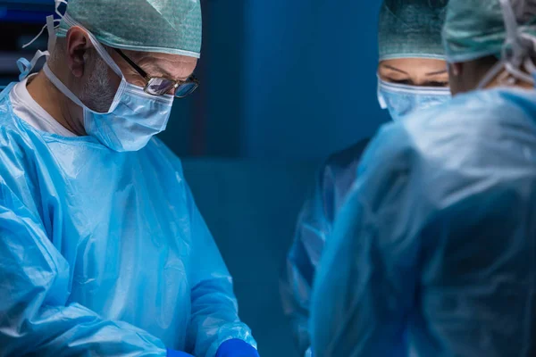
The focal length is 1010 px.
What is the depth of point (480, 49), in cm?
106.1
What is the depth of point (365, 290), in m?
1.029
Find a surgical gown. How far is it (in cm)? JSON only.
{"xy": [314, 237], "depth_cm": 161.6}
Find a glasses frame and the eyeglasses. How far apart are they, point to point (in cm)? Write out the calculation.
Glasses frame: at (150, 78), depth ≈ 134.5 cm
Eyeglasses: at (163, 82), depth ≈ 135.7 cm
Difference in the image plane ≈ 1.6 cm
Depth difference = 135.7 − 134.5 = 1.2 cm
Straight-line distance = √(difference in the image plane² + depth difference²) = √(1.6² + 1.2²) = 2.0 cm
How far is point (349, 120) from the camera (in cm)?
183.0
